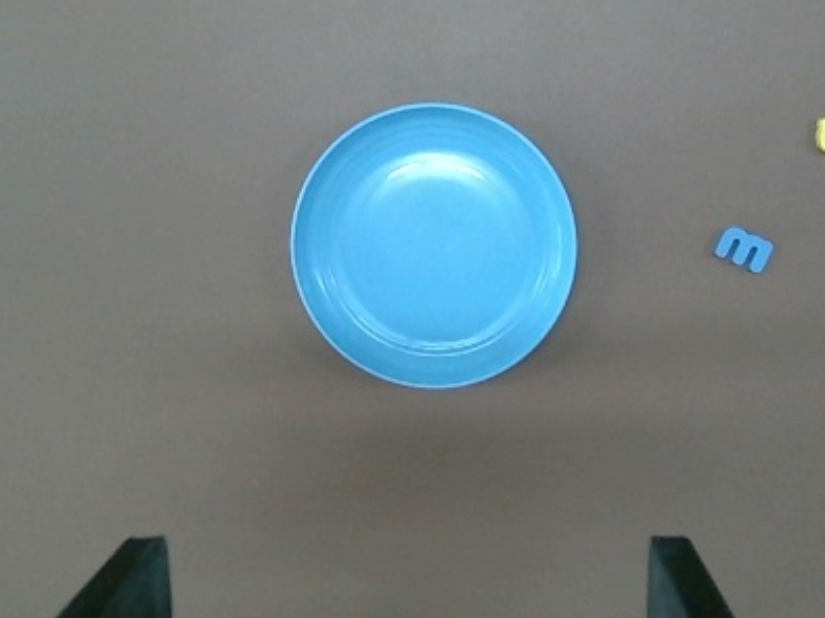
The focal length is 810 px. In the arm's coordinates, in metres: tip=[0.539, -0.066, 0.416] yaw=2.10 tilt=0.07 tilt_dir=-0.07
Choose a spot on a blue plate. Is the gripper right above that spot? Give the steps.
Blue plate: at (436, 233)
Going straight down, the gripper lands at: (471, 250)
Offset right in the image ~ -0.025 m
Offset up in the image ~ 0.012 m
Image right, in the arm's axes = (cos(yaw), sin(yaw)) = (cos(2.10), sin(2.10)) = (-0.505, 0.863)
Image up, in the arm's axes = (-sin(yaw), cos(yaw)) = (-0.863, -0.505)
Move = offset right * image right + offset up * image up = -0.025 * (-0.505, 0.863) + 0.012 * (-0.863, -0.505) = (0.002, -0.028) m
Target = tip + move = (0.539, -0.066) + (0.002, -0.028) = (0.541, -0.094) m
Length of the move = sqrt(0.002**2 + (-0.028)**2) = 0.028 m
Lined up (within 0.02 m)? 0.028 >= 0.02, so no
